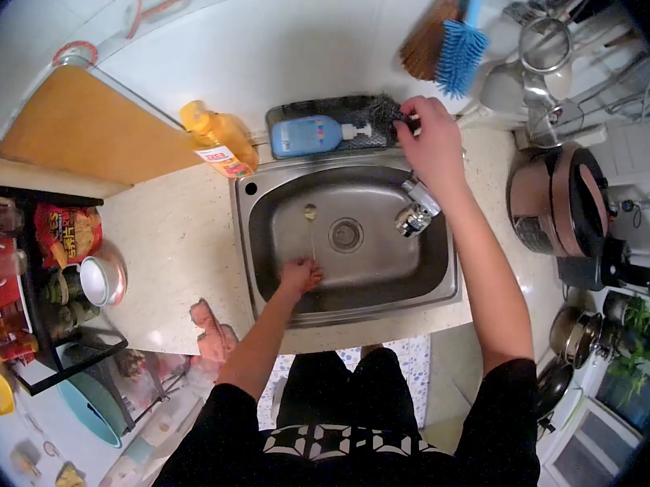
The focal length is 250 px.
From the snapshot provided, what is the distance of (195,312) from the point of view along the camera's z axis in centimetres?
58.0

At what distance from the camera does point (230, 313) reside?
592 millimetres

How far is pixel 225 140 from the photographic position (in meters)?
0.443

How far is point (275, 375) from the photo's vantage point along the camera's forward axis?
1406 millimetres

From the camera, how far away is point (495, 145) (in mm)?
562

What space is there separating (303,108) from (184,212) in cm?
41.6

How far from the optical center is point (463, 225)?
27.3 cm

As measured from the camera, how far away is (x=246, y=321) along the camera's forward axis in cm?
59.1

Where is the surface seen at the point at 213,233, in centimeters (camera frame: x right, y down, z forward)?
(-27.7, -2.3, 58.4)

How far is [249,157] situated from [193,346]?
1.745 feet

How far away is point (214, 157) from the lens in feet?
1.415

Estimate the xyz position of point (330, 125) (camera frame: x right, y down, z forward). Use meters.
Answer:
(0.013, -0.217, 0.427)

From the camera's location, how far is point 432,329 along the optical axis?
60.2cm

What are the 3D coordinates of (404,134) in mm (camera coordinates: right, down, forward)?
(109, -146, 305)
